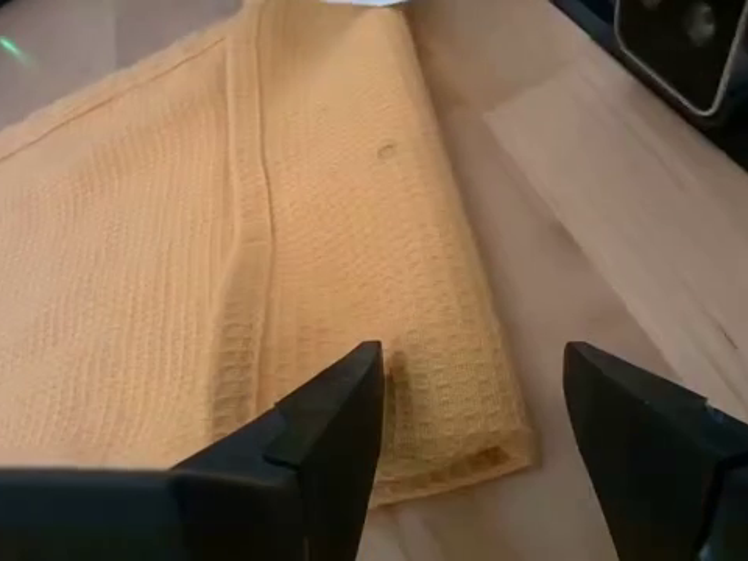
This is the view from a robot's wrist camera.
- end effector to the towel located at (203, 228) axial: 78 mm.
- jaw alignment to the towel: 91 mm left / 13 mm up.
